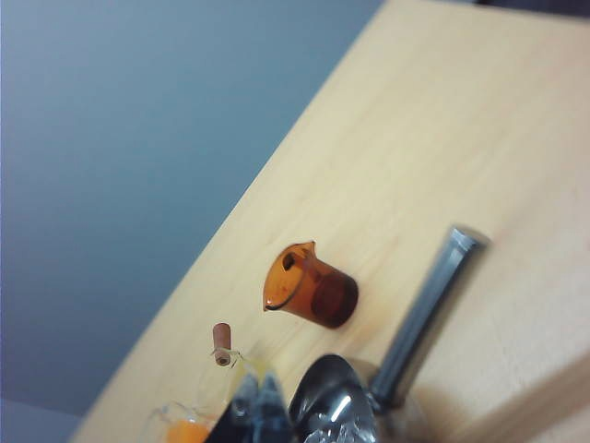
Q: How much further from the lens than the spot at pixel x=453, y=380 is the spot at pixel x=230, y=237? Roughly is fine.
A: About 425 millimetres.
Q: How much distance separates the camera from the spot at pixel x=76, y=21? Roughly is fine.
A: Close to 1394 millimetres.
Q: Which is closer to the camera if you compare the spot at pixel x=336, y=31 and the spot at pixel x=434, y=188?
A: It's the spot at pixel x=434, y=188.
Q: Which of the spot at pixel x=424, y=141 and the spot at pixel x=167, y=236 is the camera farther from?
A: The spot at pixel x=167, y=236 is deeper.
Q: I'd like to know the distance between the spot at pixel x=76, y=21 and the spot at pixel x=167, y=236. Roughly is fine.
A: Approximately 896 millimetres.
Q: Q: distance between the spot at pixel x=453, y=380 and the spot at pixel x=424, y=141? Roughly is fine.
A: 215 millimetres
